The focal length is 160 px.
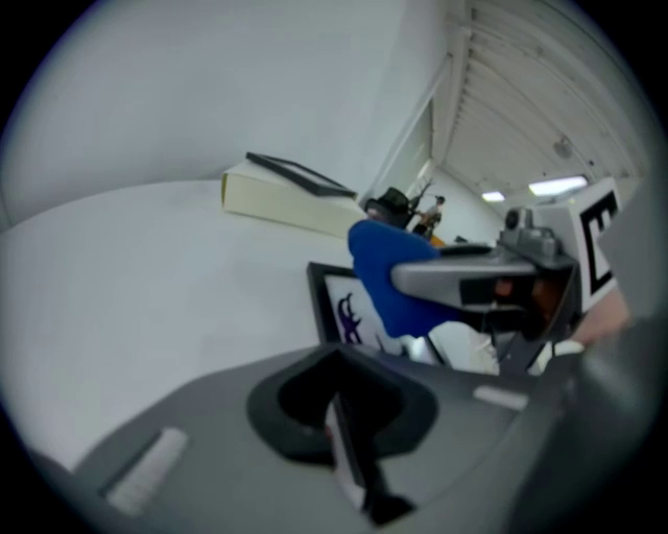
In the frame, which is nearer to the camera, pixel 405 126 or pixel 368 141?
pixel 368 141

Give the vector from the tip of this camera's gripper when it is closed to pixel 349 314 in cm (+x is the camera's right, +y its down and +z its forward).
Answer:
(0.7, -0.6, 4.2)

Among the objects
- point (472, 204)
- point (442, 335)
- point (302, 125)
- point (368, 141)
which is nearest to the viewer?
point (442, 335)

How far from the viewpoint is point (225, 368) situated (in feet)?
0.26

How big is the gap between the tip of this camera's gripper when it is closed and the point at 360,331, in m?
0.04

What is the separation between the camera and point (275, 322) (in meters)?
0.12

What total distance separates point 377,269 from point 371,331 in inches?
2.51

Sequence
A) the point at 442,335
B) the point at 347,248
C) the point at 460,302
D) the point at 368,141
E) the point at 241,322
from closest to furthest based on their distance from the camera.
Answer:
1. the point at 460,302
2. the point at 241,322
3. the point at 442,335
4. the point at 347,248
5. the point at 368,141

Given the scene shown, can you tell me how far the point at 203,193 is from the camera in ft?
0.73

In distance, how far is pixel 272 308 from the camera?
132mm

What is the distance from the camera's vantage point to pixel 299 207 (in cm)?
23.4

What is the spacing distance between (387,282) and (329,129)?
0.75m

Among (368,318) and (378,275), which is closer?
(378,275)

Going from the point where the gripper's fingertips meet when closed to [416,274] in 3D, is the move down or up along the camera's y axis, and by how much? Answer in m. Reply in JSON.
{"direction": "up", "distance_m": 0.048}

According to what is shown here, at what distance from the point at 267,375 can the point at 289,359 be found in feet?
0.08

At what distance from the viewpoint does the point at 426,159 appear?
3.01 m

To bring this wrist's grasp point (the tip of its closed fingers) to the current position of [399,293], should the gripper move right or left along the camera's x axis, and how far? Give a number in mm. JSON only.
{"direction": "right", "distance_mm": 44}

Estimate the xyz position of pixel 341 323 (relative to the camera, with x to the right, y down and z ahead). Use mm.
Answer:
(7, 53, 140)

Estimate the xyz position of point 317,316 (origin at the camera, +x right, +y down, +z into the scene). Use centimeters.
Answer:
(-1.4, 4.4, 13.3)

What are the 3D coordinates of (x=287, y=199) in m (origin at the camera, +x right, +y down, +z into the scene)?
(-0.070, -0.101, 0.221)

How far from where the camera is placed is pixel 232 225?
7.53 inches

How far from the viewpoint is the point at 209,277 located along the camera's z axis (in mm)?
123

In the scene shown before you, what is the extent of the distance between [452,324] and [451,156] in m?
4.71

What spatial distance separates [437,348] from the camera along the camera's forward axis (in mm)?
162

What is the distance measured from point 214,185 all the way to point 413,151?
9.626 ft

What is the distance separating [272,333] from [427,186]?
323.0 cm
